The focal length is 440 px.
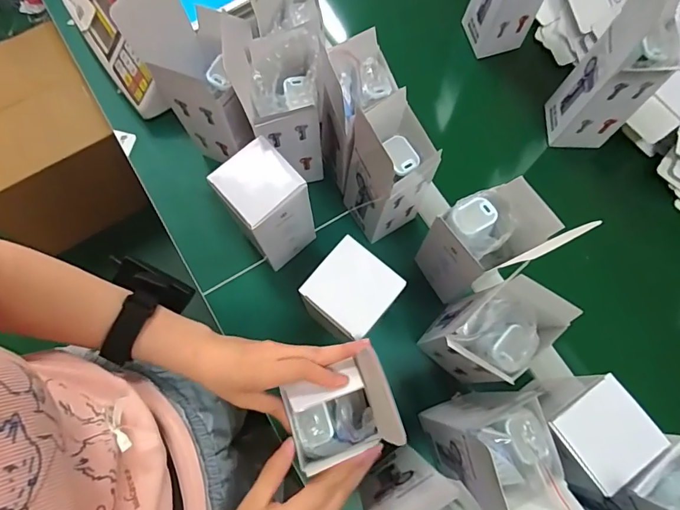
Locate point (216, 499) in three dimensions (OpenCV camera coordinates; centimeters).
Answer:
(-10.7, 21.1, 38.5)

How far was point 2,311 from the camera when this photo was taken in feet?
1.086

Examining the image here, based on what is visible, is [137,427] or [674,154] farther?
[674,154]

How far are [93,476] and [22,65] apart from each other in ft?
3.887

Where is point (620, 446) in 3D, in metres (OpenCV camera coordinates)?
(0.231, 0.157, 0.365)

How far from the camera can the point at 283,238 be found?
48.5 centimetres

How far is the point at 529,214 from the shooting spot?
1.373ft

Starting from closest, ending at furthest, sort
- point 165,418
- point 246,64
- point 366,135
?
point 165,418 → point 366,135 → point 246,64

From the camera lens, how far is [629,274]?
729 millimetres

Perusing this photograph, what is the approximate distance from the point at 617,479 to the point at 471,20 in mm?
595

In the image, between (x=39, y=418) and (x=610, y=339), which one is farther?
(x=610, y=339)

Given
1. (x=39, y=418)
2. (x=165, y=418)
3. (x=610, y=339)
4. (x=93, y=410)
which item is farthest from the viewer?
(x=610, y=339)

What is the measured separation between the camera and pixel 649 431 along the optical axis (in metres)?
0.371

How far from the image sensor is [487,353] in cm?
38.9

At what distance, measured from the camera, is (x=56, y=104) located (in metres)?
1.070

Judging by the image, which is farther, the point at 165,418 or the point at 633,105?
the point at 633,105

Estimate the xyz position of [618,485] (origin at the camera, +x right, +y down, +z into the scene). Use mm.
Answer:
(223, 185, 357)

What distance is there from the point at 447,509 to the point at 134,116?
606mm

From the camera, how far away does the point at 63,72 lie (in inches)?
40.89

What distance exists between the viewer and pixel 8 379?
0.209m

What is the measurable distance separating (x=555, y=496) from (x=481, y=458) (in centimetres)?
5.9

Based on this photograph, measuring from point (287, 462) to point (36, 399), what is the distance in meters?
0.199

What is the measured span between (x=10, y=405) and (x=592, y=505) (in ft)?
1.598
